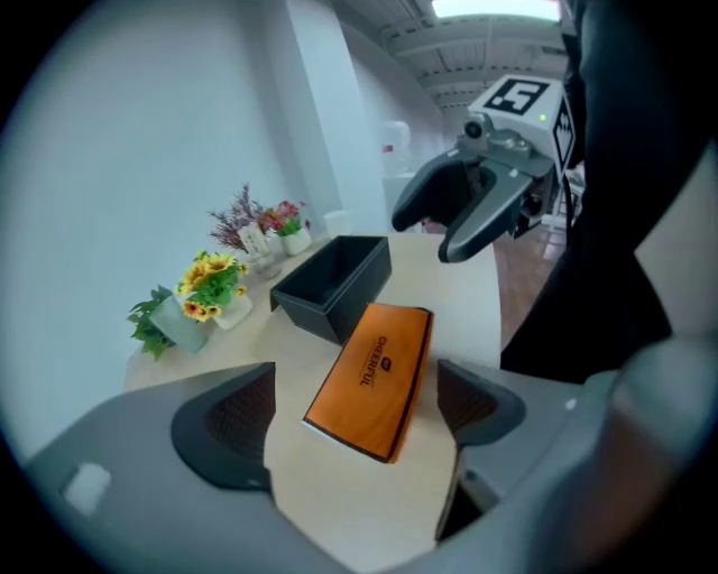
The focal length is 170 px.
distance from camera to the spot at (x=467, y=164) ... 12.9 centimetres.
distance from camera to the spot at (x=458, y=338) ... 22.1 centimetres.
distance from camera to the spot at (x=423, y=417) ... 15.6 centimetres.
